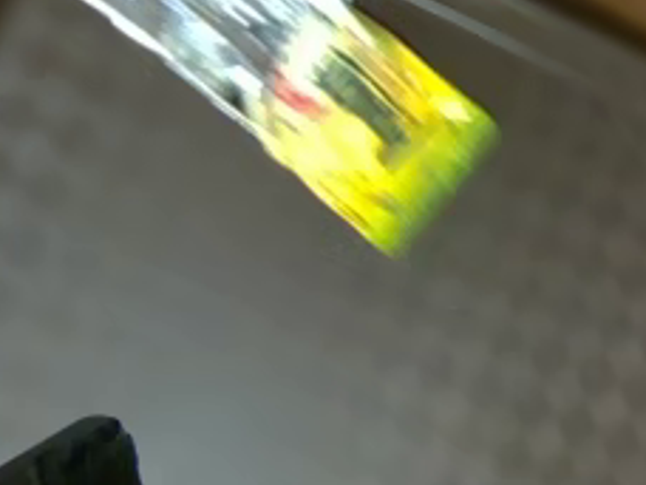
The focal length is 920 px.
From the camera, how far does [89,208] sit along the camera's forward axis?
0.975 ft

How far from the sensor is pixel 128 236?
0.981 feet

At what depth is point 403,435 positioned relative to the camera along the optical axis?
313 mm

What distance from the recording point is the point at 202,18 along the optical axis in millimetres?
275

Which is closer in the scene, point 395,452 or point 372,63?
point 372,63

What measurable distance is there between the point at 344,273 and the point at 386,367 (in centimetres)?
3.4

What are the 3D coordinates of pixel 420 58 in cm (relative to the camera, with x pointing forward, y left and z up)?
(29.8, -3.2, 6.0)

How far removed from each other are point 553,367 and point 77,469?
246mm

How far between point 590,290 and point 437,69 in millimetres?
93

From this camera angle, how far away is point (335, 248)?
0.998ft

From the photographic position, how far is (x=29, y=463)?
3.49 inches

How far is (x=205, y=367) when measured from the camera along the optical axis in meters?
0.306

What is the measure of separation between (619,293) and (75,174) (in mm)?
181

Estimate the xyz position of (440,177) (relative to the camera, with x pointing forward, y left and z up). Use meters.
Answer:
(0.303, -0.039, 0.021)

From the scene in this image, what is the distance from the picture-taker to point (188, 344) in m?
0.305

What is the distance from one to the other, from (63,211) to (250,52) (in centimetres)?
7.4

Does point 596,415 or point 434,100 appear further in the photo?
point 596,415

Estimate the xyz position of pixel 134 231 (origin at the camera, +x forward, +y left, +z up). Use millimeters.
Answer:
(299, 56, 4)

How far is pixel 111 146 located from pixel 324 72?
0.068 metres

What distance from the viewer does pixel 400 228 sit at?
0.304 meters

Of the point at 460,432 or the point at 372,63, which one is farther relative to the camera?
the point at 460,432
